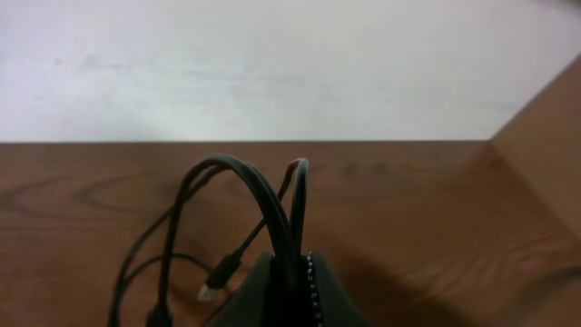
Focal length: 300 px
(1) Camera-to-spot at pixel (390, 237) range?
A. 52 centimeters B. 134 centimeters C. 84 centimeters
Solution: A
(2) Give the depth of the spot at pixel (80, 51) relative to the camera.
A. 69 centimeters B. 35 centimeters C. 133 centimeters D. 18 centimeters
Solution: B
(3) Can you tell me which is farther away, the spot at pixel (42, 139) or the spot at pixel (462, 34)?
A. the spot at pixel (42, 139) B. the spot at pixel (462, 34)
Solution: B
